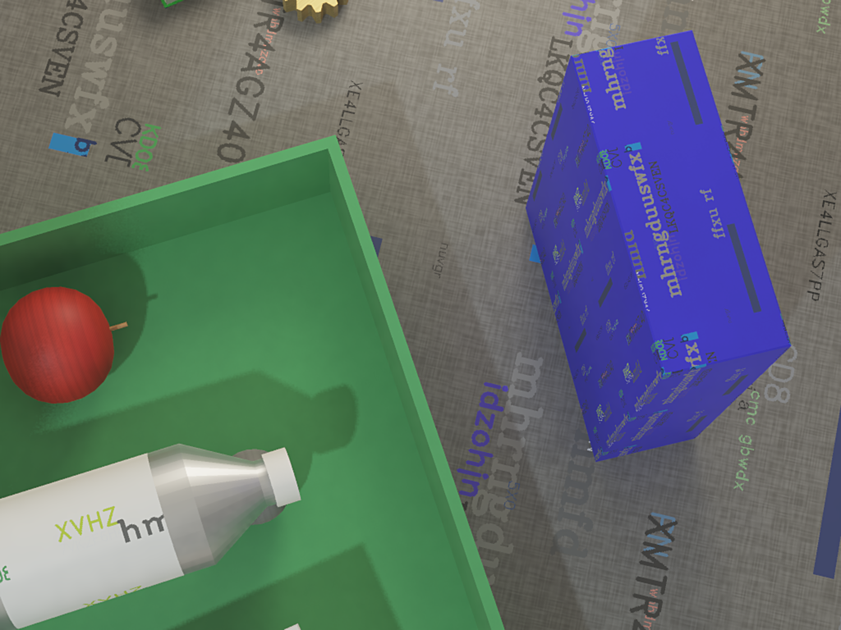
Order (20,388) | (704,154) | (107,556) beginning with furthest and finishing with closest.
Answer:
(20,388), (107,556), (704,154)

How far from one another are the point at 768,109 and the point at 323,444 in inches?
13.88

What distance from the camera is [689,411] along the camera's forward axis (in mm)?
841

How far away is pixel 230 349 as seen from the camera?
94.5 centimetres

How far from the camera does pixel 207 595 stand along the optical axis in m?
0.905

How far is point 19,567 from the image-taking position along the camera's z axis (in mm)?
810

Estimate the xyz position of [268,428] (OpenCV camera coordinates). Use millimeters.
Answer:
(-90, 67, 933)

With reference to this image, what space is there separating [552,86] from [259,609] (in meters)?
0.371

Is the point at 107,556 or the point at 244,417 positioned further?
the point at 244,417

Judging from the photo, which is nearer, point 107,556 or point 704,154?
point 704,154

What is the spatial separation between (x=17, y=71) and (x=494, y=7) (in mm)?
303

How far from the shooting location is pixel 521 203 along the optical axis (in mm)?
979

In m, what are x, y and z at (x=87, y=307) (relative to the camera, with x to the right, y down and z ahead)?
(-0.188, -0.004, 0.894)

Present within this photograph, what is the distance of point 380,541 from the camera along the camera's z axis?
91.7 centimetres

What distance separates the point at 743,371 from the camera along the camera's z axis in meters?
0.764

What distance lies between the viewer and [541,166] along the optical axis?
898mm

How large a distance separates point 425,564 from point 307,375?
0.132m
